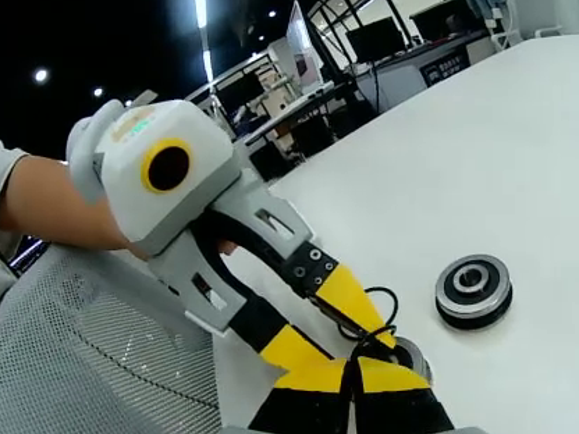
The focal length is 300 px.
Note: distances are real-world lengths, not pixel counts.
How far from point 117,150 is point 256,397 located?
168 mm

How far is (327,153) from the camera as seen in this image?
585 mm

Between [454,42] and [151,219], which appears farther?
[454,42]

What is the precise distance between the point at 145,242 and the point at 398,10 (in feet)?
15.103

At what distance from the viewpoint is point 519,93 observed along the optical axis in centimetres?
31.7

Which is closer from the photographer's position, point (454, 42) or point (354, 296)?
point (354, 296)

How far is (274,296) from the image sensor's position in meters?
0.263

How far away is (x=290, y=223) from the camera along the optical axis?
0.517 feet

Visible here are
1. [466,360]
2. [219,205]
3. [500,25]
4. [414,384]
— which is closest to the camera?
[414,384]

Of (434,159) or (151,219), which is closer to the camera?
(151,219)

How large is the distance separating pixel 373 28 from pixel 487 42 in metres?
1.059

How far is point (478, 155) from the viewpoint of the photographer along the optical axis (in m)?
0.255

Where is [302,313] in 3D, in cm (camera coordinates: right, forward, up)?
(0.9, 22.1, -7.5)

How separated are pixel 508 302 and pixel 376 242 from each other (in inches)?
5.31

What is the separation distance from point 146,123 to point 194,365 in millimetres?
229

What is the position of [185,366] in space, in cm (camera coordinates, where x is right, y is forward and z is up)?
(-10.6, 24.8, -14.2)

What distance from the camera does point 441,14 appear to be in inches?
88.79

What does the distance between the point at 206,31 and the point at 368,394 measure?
443.5cm

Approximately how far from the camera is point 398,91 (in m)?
2.062

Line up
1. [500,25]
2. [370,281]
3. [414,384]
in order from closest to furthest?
1. [414,384]
2. [370,281]
3. [500,25]

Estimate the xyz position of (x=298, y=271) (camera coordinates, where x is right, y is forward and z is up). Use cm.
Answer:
(0.4, 14.2, -2.7)

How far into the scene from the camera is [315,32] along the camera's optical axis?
0.665 meters

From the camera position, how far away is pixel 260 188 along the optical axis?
172 mm
